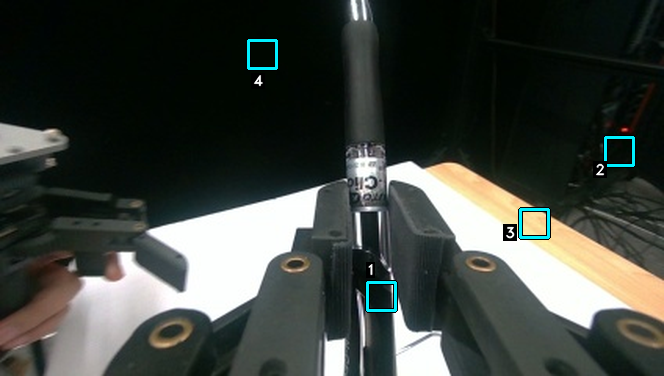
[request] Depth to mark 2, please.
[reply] Around 65.5 inches.
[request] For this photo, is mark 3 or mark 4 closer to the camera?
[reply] Mark 3.
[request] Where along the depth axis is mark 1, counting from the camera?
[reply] Around 3.6 inches.
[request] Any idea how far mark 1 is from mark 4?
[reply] Around 33.6 inches.
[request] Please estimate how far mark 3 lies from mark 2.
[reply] Around 65.0 inches.
